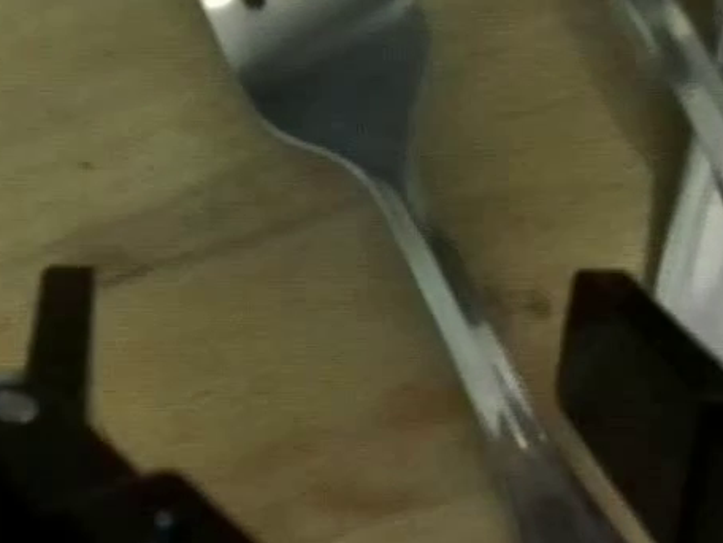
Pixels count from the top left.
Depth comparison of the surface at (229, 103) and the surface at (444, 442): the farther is the surface at (444, 442).
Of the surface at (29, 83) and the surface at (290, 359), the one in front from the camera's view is the surface at (29, 83).
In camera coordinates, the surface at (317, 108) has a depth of 167 mm.
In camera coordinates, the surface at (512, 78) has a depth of 176 mm.
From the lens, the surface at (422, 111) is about 175 mm away.
